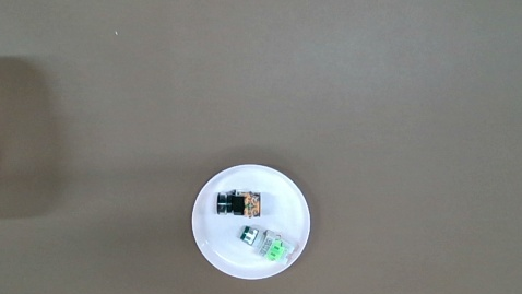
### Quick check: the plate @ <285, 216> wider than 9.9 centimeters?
yes

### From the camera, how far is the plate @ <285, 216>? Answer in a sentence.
The camera is separated from the plate @ <285, 216> by 26.1 inches.

